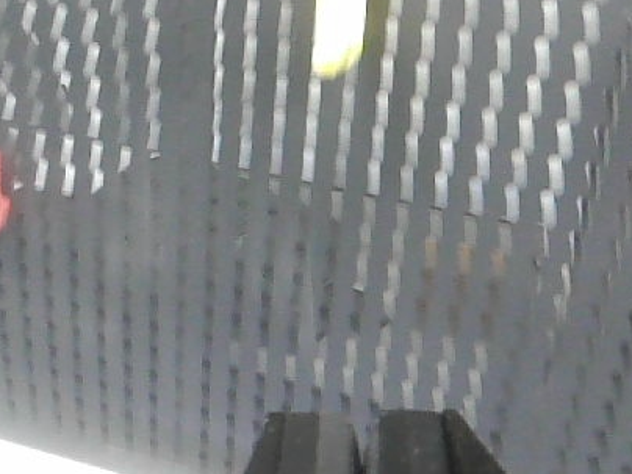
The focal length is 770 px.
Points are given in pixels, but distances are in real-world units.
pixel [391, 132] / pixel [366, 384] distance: 134 mm
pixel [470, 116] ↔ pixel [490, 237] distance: 56 mm
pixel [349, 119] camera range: 357 mm
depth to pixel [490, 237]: 353 mm
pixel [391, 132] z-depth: 352 mm
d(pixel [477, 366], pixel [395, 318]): 47 mm
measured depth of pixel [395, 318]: 383 mm
